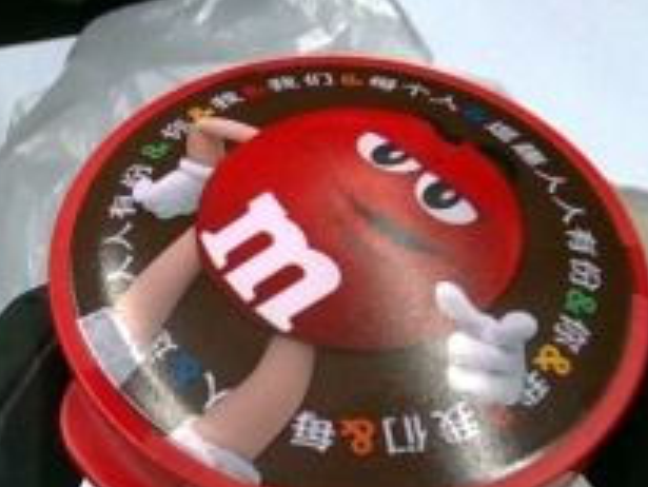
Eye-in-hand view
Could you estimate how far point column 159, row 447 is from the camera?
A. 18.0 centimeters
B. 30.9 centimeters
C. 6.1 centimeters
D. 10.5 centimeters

C

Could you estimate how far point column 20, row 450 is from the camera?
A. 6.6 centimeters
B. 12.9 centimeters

A

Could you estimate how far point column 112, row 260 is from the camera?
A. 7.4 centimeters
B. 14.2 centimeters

A

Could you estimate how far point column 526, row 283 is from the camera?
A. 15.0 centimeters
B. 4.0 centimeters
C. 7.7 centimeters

C

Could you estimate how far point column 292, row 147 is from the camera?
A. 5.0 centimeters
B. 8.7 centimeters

B

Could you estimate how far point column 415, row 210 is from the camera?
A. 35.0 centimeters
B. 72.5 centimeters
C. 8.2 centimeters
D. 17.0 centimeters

C

